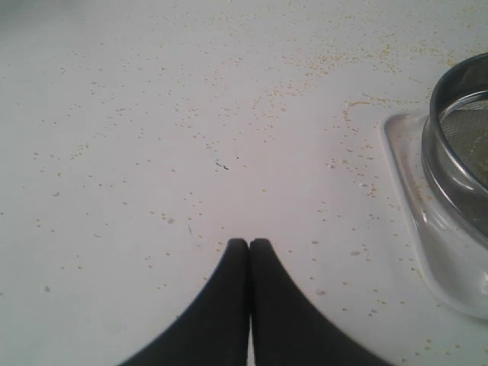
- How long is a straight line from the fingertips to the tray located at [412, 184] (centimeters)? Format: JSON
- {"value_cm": 22.2}
